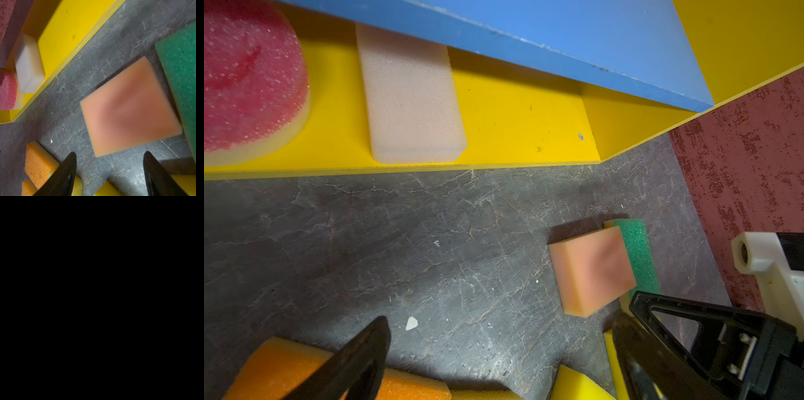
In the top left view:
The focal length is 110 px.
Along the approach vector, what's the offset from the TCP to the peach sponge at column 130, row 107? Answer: Approx. 1.2 in.
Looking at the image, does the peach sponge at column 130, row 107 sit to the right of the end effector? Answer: Yes.
